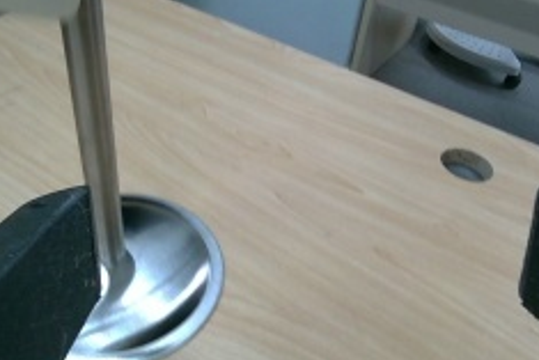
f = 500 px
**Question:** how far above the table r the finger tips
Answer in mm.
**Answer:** ~203 mm

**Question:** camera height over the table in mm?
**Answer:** ~280 mm

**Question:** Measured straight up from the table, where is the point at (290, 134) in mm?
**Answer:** ~0 mm

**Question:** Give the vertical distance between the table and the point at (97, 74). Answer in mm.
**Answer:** ~155 mm

